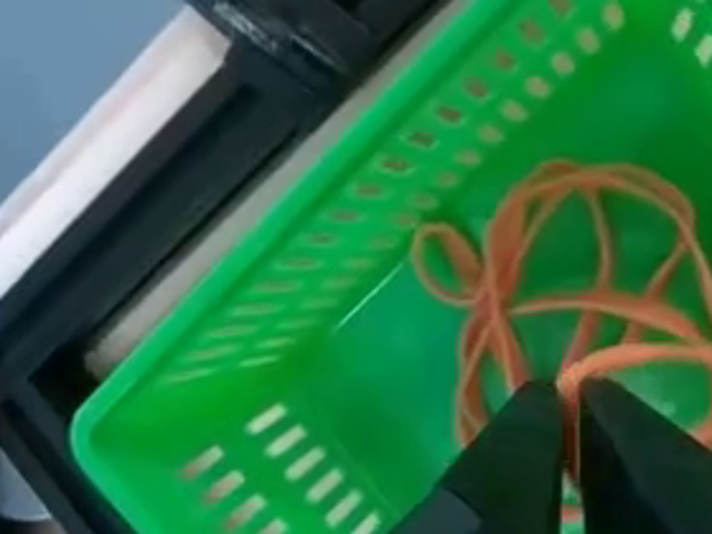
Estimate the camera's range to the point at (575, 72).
about 17.0 centimeters

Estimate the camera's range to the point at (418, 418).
about 20.0 centimeters

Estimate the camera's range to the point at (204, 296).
about 15.3 centimeters

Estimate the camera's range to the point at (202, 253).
about 20.7 centimeters

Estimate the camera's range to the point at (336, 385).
about 20.6 centimeters

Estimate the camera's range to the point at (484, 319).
about 18.0 centimeters

